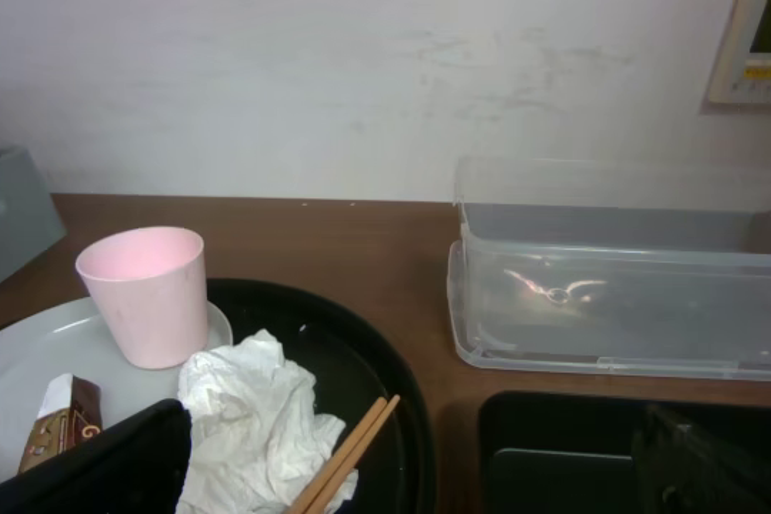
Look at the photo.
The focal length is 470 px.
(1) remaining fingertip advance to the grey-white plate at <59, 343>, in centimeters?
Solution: 22.0 cm
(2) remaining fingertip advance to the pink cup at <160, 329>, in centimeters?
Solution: 18.7 cm
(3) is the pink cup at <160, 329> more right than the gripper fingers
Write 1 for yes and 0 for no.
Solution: 0
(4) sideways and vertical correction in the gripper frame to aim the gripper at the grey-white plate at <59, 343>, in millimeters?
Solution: left by 271 mm; down by 137 mm
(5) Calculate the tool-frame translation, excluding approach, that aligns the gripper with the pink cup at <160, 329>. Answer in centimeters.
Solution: left by 16.7 cm; down by 10.2 cm
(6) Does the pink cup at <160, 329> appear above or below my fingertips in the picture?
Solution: above
